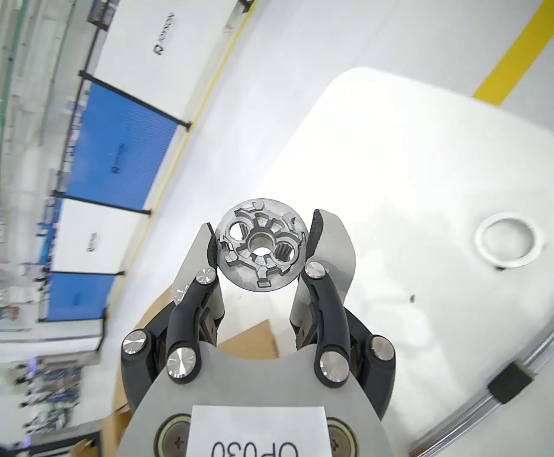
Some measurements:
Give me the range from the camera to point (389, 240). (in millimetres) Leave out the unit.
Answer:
246
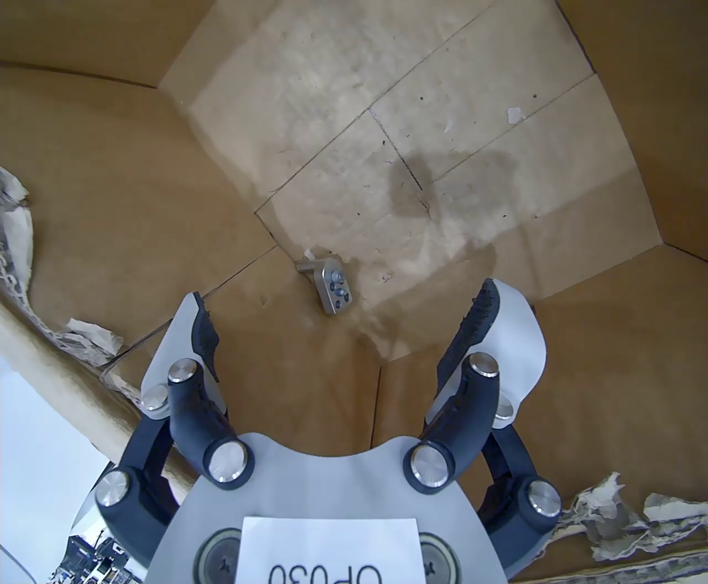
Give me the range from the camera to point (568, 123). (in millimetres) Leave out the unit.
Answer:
342
